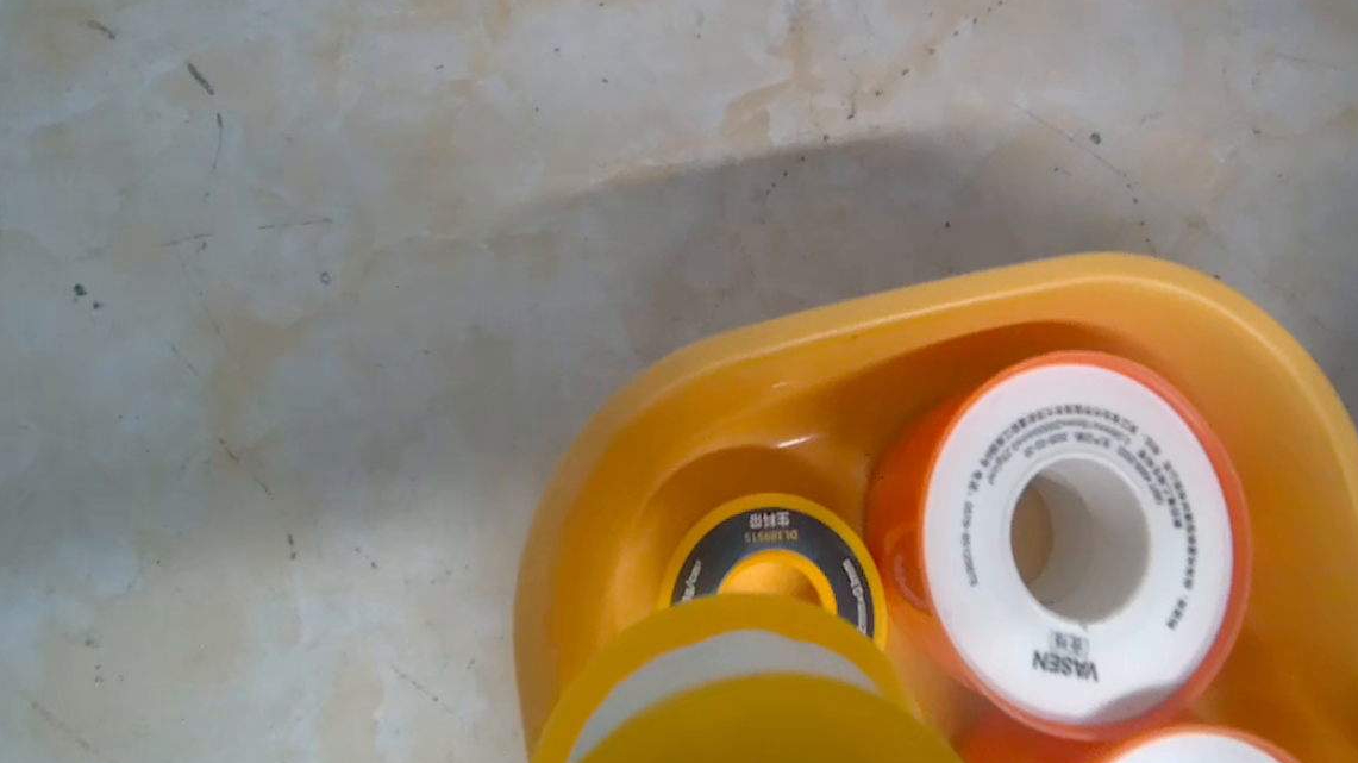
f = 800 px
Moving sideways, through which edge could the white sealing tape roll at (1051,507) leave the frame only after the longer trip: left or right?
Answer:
left
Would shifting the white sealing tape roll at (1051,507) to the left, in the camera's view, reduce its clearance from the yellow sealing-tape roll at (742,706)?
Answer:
yes
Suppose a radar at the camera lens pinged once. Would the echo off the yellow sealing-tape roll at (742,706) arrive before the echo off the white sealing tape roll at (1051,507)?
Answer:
yes
